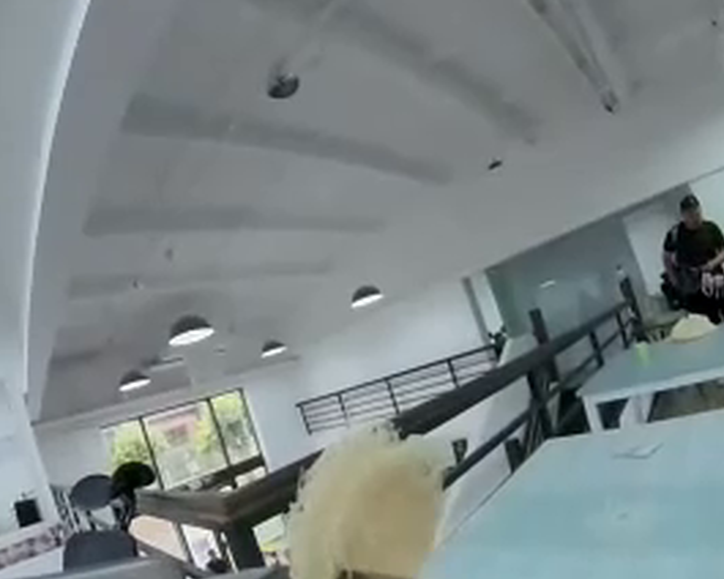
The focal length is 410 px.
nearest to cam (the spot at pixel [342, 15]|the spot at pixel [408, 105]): spot at pixel [342, 15]
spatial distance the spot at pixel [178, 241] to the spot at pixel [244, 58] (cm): 249
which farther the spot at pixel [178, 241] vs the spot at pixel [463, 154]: spot at pixel [463, 154]
